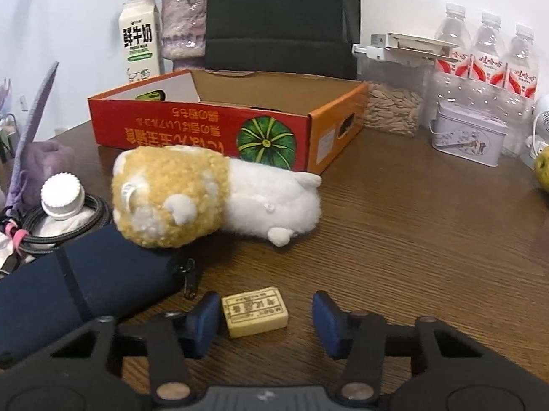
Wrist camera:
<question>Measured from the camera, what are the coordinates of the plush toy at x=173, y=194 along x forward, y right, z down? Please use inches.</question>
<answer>(5.3, -1.7, -0.5)</answer>
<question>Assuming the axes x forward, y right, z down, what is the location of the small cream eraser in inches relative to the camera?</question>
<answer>(6.1, -0.3, 1.7)</answer>
